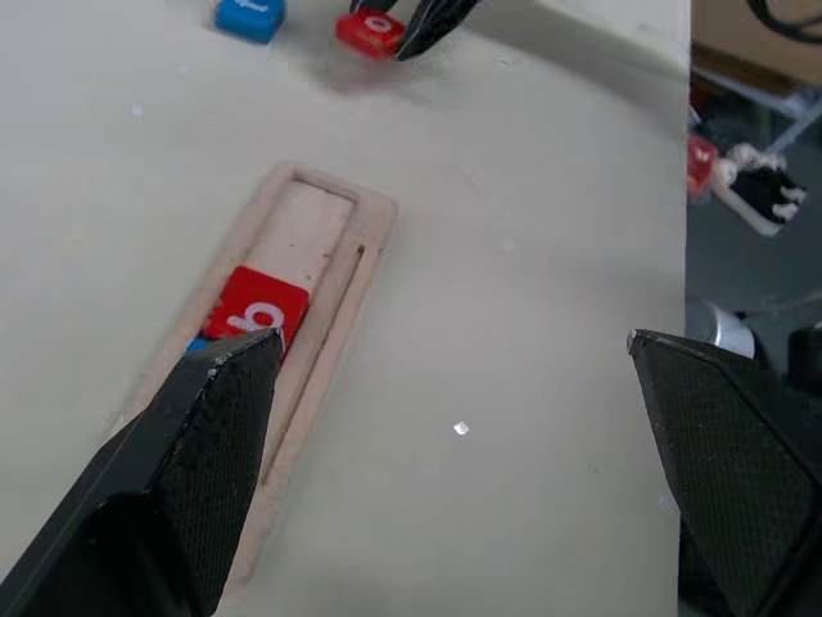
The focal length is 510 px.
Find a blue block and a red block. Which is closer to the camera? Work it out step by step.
Blue block: at (252, 19), depth ≈ 26.2 cm
Red block: at (254, 301), depth ≈ 19.0 cm
Compare the depths: 19.0 < 26.2
Answer: red block
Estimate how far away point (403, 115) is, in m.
0.269
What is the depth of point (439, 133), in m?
0.269
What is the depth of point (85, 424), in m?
0.167
